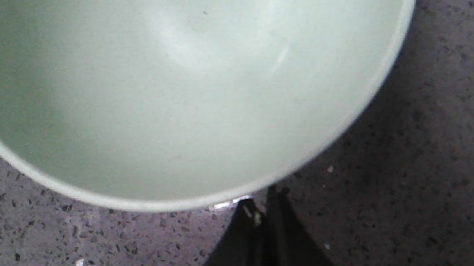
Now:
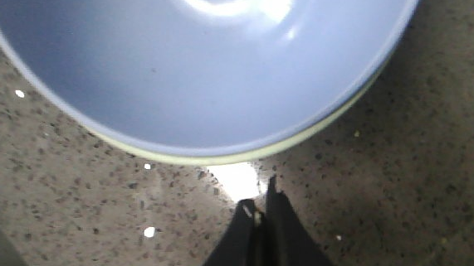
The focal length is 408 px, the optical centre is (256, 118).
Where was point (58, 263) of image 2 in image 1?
out of view
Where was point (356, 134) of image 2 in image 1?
[329, 169]
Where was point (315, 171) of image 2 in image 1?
hidden
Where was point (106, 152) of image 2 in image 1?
hidden
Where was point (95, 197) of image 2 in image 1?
[21, 217]
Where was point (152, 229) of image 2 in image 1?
[84, 260]
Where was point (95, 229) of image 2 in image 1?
[16, 255]
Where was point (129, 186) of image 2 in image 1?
[62, 207]
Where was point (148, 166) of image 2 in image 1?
hidden
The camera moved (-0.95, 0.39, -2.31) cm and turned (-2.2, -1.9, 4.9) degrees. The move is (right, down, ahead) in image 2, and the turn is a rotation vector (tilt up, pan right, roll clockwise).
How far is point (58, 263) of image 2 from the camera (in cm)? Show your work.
Same point in image 1: out of view, so can't triangulate
Estimated depth ≈ 19.2 cm
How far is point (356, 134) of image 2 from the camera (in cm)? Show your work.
Same point in image 1: (329, 169)
Lens distortion: small
Corrected for the turn = (329, 169) rotated by (2.2, 1.9, -4.9) degrees = (346, 146)
Disparity in y = 146 − 134 = 12 px
Pixels from centre = 146 − 118 = 28 px
Depth = (focal length × move down − pixels from centre × move ahead) ÷ disparity = (408 × 0.39 − 28 × (-2.31)) ÷ 12 = (159.12 − (-64.68)) ÷ 12 = 223.8 ÷ 12 = 18.7 cm
